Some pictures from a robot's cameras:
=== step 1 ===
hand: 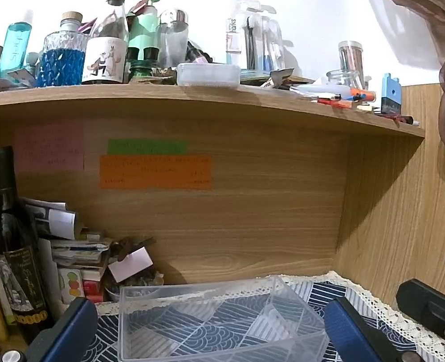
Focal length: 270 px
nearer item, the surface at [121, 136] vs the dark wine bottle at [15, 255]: The dark wine bottle at [15, 255]
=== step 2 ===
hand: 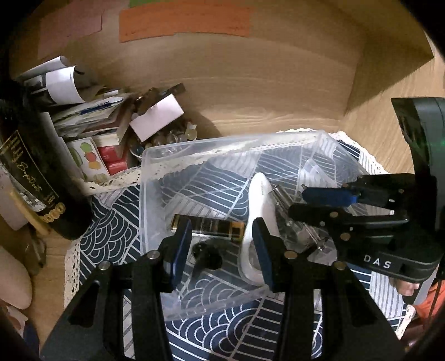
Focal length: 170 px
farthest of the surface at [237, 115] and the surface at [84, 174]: The surface at [237, 115]
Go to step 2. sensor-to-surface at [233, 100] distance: 29 centimetres
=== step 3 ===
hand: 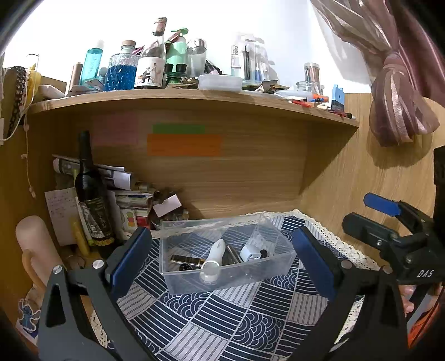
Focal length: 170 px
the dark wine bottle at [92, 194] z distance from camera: 26 centimetres
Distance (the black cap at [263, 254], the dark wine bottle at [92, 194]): 39 centimetres
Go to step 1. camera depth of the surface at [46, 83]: 26 centimetres
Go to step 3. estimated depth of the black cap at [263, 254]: 36 centimetres
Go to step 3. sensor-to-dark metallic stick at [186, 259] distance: 33 centimetres
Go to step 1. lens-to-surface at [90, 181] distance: 45 centimetres
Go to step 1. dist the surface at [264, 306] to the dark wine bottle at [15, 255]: 41 centimetres
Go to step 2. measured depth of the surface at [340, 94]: 32 centimetres
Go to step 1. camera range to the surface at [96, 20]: 28 centimetres
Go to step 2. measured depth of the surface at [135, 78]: 21 centimetres
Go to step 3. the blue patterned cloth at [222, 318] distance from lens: 21 centimetres
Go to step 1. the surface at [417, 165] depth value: 39 centimetres
